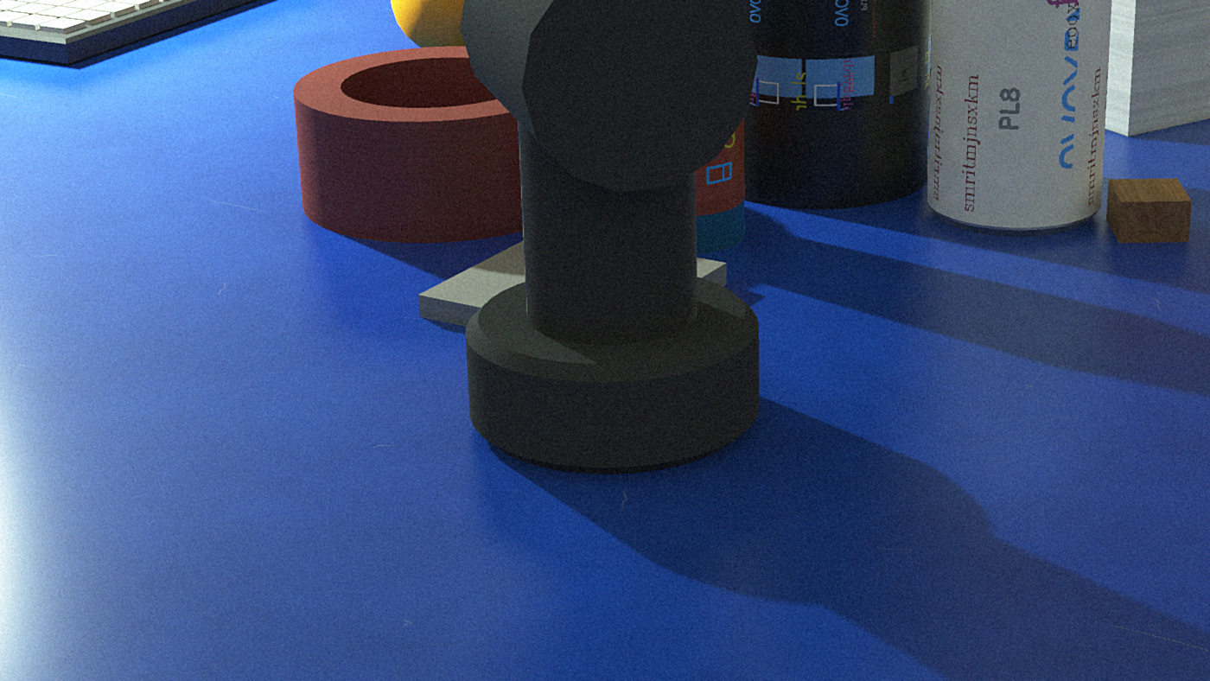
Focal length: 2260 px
Query: For a two-finger grasp, how wide is the block @ (x=1149, y=210)? Measure in centimetres. Digits only.
Result: 3.1
Query: Depth to the roll of tape @ (x=407, y=149), please. Measure in centimetres. Digits only.
Result: 84.8
Query: Depth reading at the block @ (x=1149, y=210)? Measure in centimetres. Digits only.
Result: 83.3
